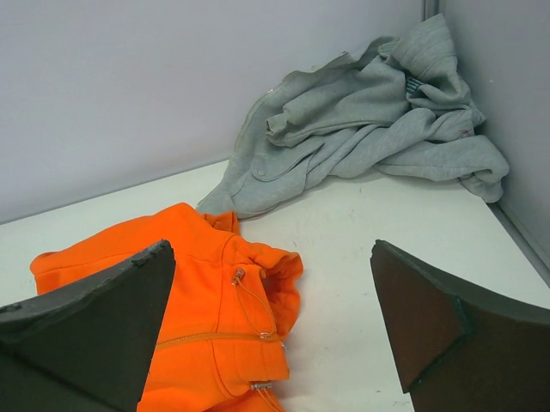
Input: Camera-to-pixel x=377, y=136 range?
Output: Roughly 0.577 meters.
Input: From pixel x=120, y=36, how far is pixel x=377, y=136?
Output: Roughly 0.489 meters.
Input: What depth would a depth sensor at the camera report for pixel x=28, y=313?
Output: Roughly 0.068 meters.
Input: Which lies at a shorter distance from the camera: pixel x=314, y=339 or pixel x=309, y=86?
Output: Pixel x=314, y=339.
Input: What's the distance to pixel x=120, y=36 from the camera position?
Output: Roughly 0.592 meters.
Input: What depth would a depth sensor at the camera report for pixel x=274, y=129?
Output: Roughly 0.655 meters.
Input: Find the distance between pixel x=473, y=360 and the camera.
Output: Roughly 0.074 meters.
Input: How far is pixel x=314, y=339 away from pixel x=274, y=129?
Output: Roughly 0.401 meters.
